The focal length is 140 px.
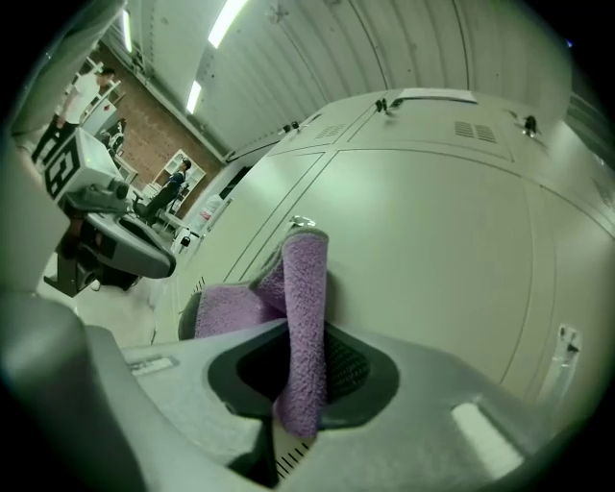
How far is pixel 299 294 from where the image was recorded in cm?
8.7

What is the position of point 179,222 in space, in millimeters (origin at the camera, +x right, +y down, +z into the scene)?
(-2391, -422, 2156)

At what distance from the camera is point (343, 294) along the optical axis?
0.110m

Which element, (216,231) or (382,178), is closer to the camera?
(382,178)

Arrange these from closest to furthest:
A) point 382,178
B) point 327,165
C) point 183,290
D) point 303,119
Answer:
1. point 382,178
2. point 327,165
3. point 183,290
4. point 303,119

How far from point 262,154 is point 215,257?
3294 millimetres

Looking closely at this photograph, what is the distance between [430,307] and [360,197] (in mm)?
123

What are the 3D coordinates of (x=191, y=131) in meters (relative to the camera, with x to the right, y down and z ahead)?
(-3.310, -3.247, 2.807)

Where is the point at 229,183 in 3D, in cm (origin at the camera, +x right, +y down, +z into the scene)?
(-221.4, -174.5, 360.1)

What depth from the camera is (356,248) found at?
12.4 cm

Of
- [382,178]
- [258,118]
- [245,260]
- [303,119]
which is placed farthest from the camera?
[258,118]

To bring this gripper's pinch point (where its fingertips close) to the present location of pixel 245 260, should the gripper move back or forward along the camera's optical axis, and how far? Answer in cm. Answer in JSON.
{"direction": "forward", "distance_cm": 8.6}

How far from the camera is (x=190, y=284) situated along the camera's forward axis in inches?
10.01

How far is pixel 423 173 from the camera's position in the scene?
0.124m

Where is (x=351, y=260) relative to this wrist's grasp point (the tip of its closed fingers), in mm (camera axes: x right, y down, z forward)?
(44, -40, 15)

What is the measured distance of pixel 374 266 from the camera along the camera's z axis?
0.358 feet

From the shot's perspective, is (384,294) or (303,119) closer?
(384,294)

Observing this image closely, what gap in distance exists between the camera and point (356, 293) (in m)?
0.106

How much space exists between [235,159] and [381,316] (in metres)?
4.845

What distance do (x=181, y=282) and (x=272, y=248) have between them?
31.6 cm

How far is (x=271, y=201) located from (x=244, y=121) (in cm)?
350.8

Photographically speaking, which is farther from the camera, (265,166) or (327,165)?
(265,166)

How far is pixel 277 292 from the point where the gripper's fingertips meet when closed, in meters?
0.023

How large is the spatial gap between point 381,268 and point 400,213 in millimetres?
56

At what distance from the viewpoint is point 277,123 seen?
6.826ft

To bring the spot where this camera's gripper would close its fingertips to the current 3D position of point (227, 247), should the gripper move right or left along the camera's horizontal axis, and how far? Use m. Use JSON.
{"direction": "left", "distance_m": 0.137}

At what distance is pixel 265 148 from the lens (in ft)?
8.306
